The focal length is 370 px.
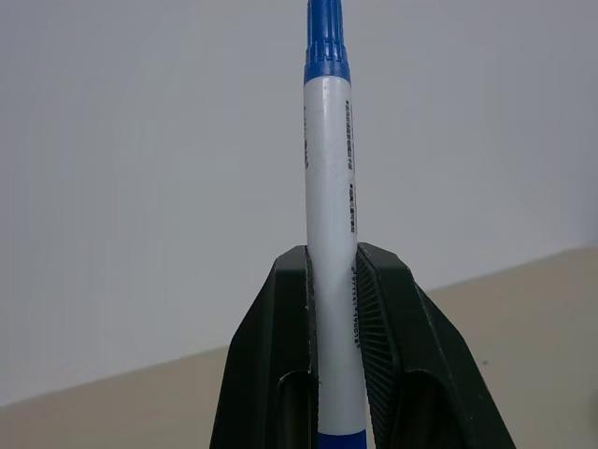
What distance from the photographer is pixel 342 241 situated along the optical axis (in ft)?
0.30

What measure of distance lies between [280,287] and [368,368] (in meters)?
0.02

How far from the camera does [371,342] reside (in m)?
0.07

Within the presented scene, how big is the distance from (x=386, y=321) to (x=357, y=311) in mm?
24

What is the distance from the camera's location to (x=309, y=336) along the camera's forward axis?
0.06 meters

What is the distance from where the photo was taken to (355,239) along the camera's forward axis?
9.2 cm

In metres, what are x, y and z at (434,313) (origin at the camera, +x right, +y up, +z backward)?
(0.025, -0.016, -0.066)

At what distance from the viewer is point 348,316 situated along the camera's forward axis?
3.43 inches

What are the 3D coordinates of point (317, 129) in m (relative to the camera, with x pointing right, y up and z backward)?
(0.005, 0.025, -0.095)

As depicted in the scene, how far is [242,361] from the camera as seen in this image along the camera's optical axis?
0.202 ft

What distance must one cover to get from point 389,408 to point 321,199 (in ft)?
0.16

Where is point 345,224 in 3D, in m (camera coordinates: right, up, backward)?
(0.012, 0.000, -0.092)

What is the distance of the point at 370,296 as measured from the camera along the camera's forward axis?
7.4 cm

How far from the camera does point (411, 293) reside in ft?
0.23

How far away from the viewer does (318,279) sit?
0.291 ft

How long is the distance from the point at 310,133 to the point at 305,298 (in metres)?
0.05
